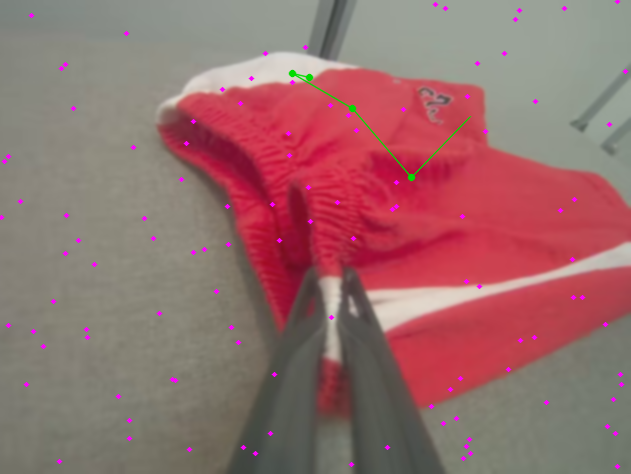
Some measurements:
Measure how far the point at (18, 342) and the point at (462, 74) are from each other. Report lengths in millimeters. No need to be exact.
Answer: approximately 918 millimeters
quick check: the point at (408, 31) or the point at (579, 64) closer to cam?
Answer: the point at (408, 31)
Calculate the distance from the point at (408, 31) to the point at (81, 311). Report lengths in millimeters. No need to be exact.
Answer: approximately 750 millimeters
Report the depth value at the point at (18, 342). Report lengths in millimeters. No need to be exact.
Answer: approximately 111 millimeters
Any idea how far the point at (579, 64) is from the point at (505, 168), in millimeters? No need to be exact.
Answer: approximately 956 millimeters
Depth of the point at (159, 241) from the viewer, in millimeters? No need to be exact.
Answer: approximately 150 millimeters
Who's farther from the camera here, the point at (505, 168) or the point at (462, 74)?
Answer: the point at (462, 74)
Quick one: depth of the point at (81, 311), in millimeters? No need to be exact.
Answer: approximately 123 millimeters
